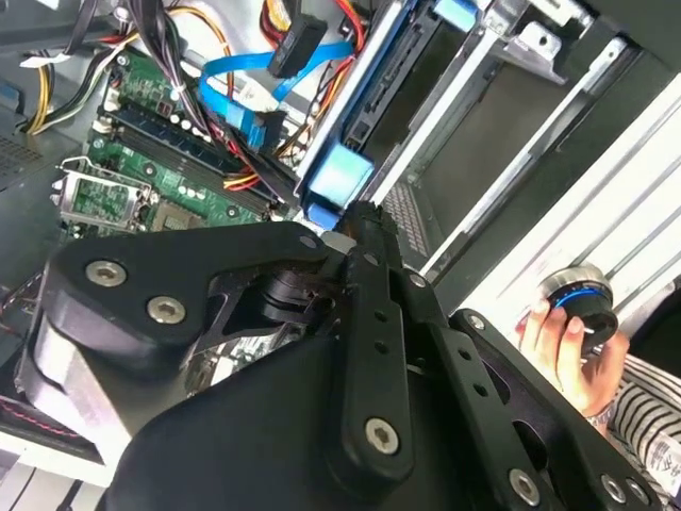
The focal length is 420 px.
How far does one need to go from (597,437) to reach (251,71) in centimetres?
31.9

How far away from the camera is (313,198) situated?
213mm

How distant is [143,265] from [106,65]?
30.2 cm

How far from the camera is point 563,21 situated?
155mm

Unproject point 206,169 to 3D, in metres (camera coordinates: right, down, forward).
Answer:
(-0.104, -0.066, 0.333)

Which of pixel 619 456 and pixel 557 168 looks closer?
pixel 619 456

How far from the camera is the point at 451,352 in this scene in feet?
0.30

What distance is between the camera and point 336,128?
0.656 feet

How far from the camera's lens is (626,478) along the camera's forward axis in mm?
83

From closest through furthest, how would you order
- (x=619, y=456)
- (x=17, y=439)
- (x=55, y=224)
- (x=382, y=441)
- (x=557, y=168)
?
(x=382, y=441) → (x=619, y=456) → (x=557, y=168) → (x=17, y=439) → (x=55, y=224)

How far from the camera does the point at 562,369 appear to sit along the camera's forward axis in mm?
381

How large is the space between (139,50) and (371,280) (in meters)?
0.30

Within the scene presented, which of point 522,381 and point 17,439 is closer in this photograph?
point 522,381

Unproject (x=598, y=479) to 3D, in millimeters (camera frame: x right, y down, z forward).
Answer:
(49, 43, 79)

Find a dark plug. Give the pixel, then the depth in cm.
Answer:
(298, 43), 14.9 cm

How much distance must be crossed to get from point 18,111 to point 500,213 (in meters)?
0.38

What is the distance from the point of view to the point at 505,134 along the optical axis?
0.781ft

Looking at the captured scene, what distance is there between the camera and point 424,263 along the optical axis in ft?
0.77
